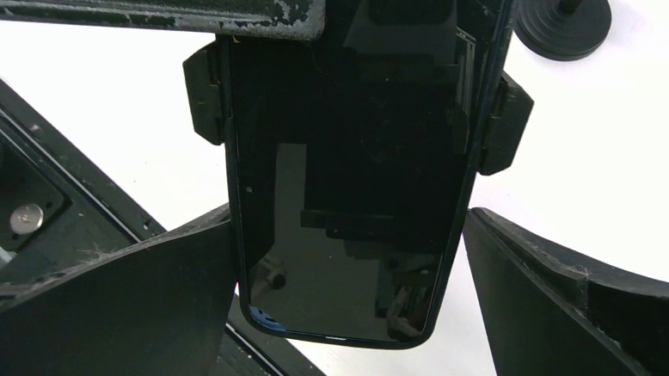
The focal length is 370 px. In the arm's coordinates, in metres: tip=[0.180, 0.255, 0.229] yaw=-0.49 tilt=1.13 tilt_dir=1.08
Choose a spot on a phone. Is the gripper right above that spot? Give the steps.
Phone: at (352, 122)
Spot straight below the gripper: (355, 213)
Error right in the image ≈ 0.000 m
Error up in the image ≈ 0.017 m
Image right, in the arm's axes = (cos(yaw), sin(yaw)) = (cos(-0.49), sin(-0.49)) = (0.882, -0.471)
Image up, in the arm's axes = (-sin(yaw), cos(yaw)) = (0.471, 0.882)
Move = error right · image right + error up · image up = 0.000 · (0.882, -0.471) + 0.017 · (0.471, 0.882) = (0.008, 0.015) m
New position = tip + move = (0.180, 0.255) + (0.008, 0.015) = (0.188, 0.270) m
Length of the move = √(0.008² + 0.015²) = 0.017 m
Lined up (within 0.02 m)? 0.017 < 0.02, so yes
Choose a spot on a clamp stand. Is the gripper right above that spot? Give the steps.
Clamp stand: at (563, 9)
Spot straight below the gripper: (355, 213)
Error right in the image ≈ 0.229 m
Error up in the image ≈ 0.256 m
Image right, in the arm's axes = (cos(yaw), sin(yaw)) = (cos(-0.49), sin(-0.49)) = (0.882, -0.471)
Image up, in the arm's axes = (-sin(yaw), cos(yaw)) = (0.471, 0.882)
Move = error right · image right + error up · image up = 0.229 · (0.882, -0.471) + 0.256 · (0.471, 0.882) = (0.323, 0.118) m
New position = tip + move = (0.180, 0.255) + (0.323, 0.118) = (0.503, 0.373) m
Length of the move = √(0.323² + 0.118²) = 0.344 m
Lined up (within 0.02 m)? 0.344 ≥ 0.02, so no
